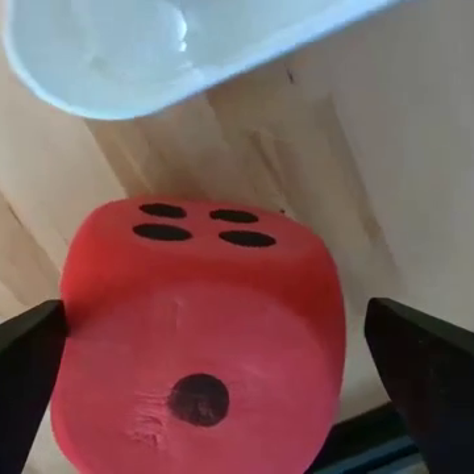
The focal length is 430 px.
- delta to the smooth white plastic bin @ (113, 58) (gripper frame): 0.034 m to the left / 0.065 m up / 0.070 m forward
